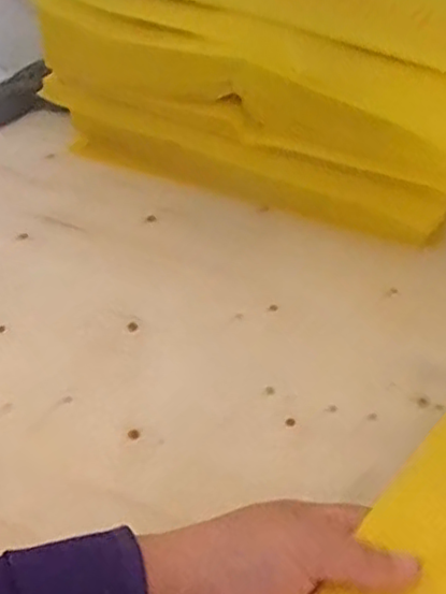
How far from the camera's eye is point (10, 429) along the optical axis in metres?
0.473

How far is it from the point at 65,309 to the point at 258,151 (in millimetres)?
209

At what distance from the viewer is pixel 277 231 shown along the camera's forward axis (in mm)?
622

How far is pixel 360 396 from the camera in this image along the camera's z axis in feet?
1.656

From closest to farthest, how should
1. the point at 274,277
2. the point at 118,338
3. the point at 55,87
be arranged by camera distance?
the point at 118,338
the point at 274,277
the point at 55,87

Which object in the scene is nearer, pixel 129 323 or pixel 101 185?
pixel 129 323

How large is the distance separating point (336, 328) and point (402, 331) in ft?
0.169

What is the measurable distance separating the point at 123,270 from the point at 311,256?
0.162 meters

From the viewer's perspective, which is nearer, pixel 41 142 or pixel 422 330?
pixel 422 330

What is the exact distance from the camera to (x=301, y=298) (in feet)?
1.877

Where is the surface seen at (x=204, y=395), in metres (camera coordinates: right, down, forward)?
(-0.013, 0.070, 0.501)

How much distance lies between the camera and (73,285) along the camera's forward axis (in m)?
0.563

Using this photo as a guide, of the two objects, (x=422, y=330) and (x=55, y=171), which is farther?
(x=55, y=171)

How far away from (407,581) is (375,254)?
1.142 ft

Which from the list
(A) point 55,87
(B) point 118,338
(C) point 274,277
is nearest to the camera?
(B) point 118,338

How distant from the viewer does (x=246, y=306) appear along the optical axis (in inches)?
22.20

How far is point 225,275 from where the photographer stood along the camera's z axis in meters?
0.585

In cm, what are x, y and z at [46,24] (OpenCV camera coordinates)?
(-14.7, -22.7, 57.3)

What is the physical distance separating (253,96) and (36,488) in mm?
333

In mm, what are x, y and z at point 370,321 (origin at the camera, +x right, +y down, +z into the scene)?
(117, 19, 554)

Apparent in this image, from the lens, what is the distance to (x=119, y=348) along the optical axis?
52.5 cm

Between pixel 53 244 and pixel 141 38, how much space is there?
0.626 ft

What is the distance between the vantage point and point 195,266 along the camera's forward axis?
1.930 feet
